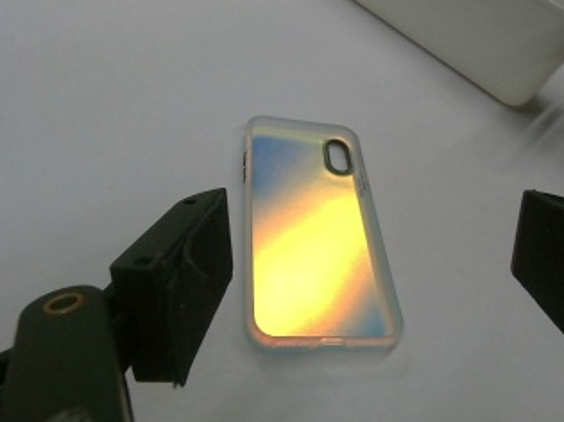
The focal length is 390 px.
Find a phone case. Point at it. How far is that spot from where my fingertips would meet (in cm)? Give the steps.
Where the fingertips would meet: at (368, 229), depth ≈ 11.2 cm
Phone case: at (321, 294), depth ≈ 18.8 cm
Ahead = object depth - fingertip depth = 18.8 - 11.2 = 7.6 cm
Right of the fingertips ≈ -1.5 cm
Down from the fingertips ≈ 3.6 cm
Distance = sqrt(ahead^2 + right^2 + down^2) = sqrt(7.6^2 + (-1.5)^2 + 3.6^2) = 8.5 cm
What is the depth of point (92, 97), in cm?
22.6
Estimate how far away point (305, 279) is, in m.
0.191
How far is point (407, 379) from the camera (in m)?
0.173
